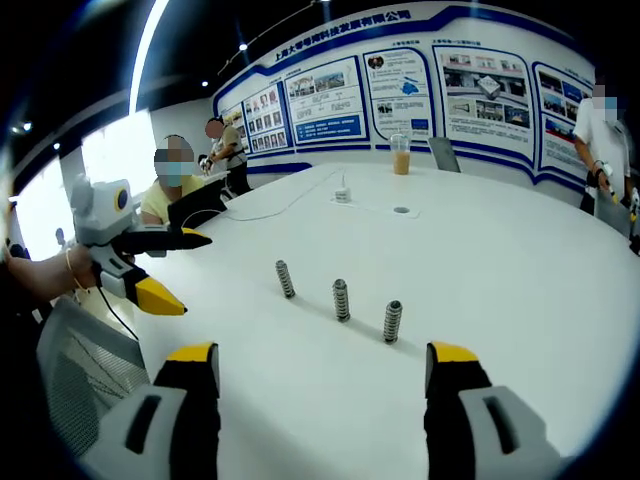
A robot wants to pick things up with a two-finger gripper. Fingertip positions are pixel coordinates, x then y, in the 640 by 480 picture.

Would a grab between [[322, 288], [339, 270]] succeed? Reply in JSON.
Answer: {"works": false, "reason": "misses"}

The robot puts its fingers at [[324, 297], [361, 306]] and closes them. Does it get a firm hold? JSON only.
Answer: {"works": true}

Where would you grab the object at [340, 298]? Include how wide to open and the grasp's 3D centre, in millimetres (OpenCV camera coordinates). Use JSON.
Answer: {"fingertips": [[325, 304], [358, 300]], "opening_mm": 37, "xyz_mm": [21, 63, 231]}

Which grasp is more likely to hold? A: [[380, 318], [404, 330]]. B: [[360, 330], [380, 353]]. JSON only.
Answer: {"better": "A", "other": "misses"}

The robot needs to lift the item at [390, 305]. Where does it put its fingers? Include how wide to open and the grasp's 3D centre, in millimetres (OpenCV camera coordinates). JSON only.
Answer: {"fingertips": [[383, 314], [403, 335]], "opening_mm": 34, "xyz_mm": [70, 78, 194]}

